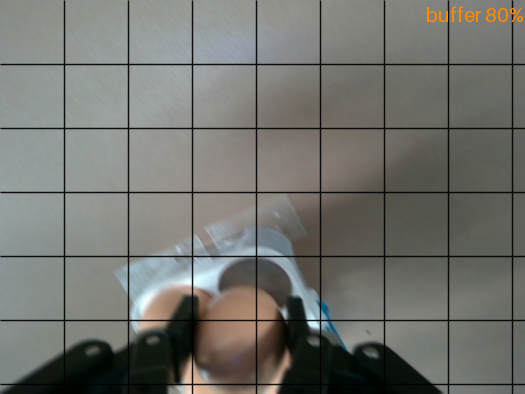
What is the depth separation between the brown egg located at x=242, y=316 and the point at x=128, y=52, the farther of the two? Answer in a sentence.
Relative to the camera, the point at x=128, y=52 is deeper than the brown egg located at x=242, y=316 by 32 mm.
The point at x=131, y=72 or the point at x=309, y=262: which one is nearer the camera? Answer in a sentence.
Comparing how far the point at x=131, y=72 and the point at x=309, y=262 are from the camera, the nearer is the point at x=131, y=72.
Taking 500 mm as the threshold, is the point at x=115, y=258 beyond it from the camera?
nope
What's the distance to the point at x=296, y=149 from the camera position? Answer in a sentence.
The camera sees the point at x=296, y=149 at a depth of 184 mm.
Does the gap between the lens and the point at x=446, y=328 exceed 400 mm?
nope
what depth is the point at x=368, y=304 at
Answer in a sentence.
The camera is separated from the point at x=368, y=304 by 216 mm.
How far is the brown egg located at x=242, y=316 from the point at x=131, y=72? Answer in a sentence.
A straight line from the brown egg located at x=242, y=316 to the point at x=131, y=72 would be 142 mm long.
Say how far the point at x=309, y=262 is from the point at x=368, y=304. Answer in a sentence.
The point at x=309, y=262 and the point at x=368, y=304 sit about 53 mm from each other.
